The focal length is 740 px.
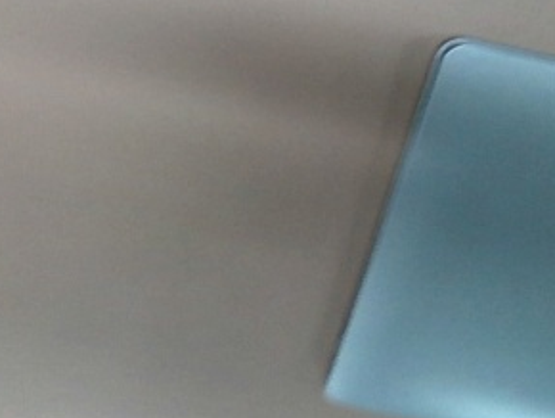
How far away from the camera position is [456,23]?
0.350 m

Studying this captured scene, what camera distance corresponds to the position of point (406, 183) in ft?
1.241

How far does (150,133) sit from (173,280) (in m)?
0.086

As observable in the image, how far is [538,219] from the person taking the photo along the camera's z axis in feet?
1.271

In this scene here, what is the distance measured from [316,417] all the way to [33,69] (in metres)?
0.253

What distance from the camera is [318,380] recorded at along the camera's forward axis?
0.433 meters

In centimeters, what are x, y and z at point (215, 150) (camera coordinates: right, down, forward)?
(-3.2, -3.0, 37.3)

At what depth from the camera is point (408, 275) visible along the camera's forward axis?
0.400 metres

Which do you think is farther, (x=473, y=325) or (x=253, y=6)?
(x=473, y=325)

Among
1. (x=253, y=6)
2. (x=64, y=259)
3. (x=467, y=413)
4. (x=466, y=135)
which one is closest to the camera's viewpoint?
(x=253, y=6)

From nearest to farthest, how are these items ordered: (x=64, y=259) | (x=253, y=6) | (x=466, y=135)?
1. (x=253, y=6)
2. (x=466, y=135)
3. (x=64, y=259)

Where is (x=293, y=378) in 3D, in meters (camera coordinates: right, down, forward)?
(0.008, 0.096, 0.432)

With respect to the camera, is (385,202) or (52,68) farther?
(385,202)

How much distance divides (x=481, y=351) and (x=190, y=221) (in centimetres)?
17.0

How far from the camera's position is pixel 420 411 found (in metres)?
0.437

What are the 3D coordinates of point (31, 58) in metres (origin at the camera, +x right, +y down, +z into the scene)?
(-0.121, -0.074, 0.350)

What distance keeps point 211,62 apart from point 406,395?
0.216 metres

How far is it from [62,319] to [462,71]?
24.9cm

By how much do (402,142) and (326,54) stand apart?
0.059 meters

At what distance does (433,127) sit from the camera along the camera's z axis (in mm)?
366

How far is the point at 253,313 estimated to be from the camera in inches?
16.29

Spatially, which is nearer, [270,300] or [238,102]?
[238,102]

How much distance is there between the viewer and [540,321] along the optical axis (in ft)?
1.351
